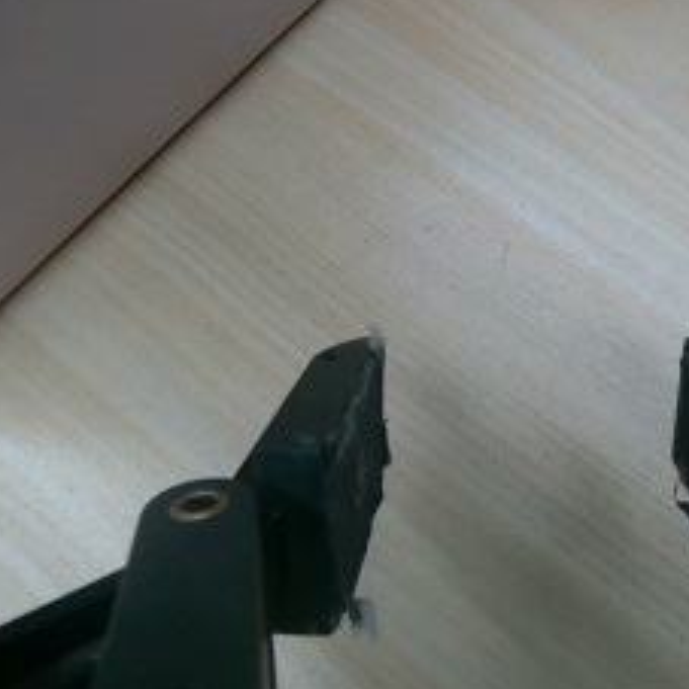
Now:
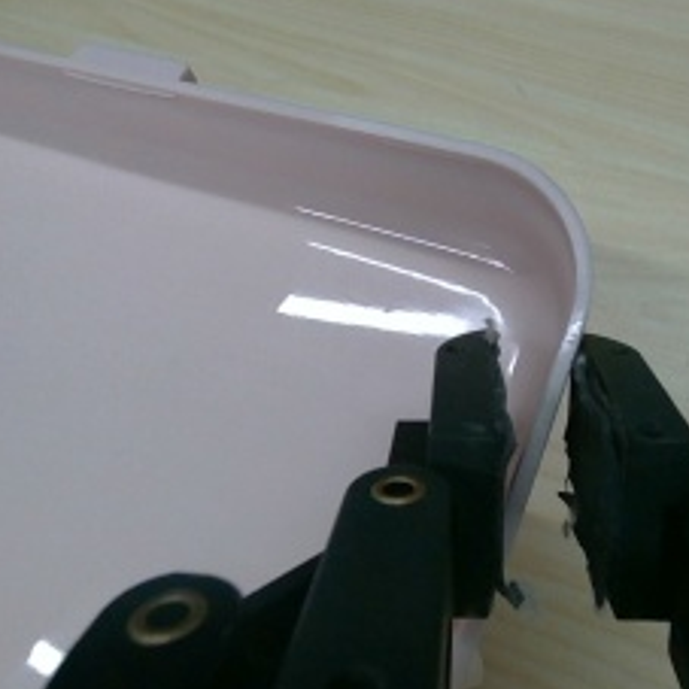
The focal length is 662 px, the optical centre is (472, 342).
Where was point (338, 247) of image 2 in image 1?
out of view
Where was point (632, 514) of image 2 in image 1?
on the gripper
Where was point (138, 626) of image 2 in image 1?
on the gripper
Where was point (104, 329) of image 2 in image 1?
out of view
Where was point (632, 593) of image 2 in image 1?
on the gripper
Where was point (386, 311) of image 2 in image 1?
out of view
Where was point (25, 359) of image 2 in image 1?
out of view
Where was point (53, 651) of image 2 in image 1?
out of view
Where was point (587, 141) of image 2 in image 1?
out of view
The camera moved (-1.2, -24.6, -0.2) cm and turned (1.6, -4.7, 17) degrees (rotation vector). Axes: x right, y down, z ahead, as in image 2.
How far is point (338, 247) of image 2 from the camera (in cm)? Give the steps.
Match in image 1: out of view, so can't triangulate
Depth by eye ≈ 18.9 cm
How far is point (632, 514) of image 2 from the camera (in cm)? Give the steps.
Match in image 1: it moves with the camera, so can't triangulate
Depth by eye ≈ 7.9 cm
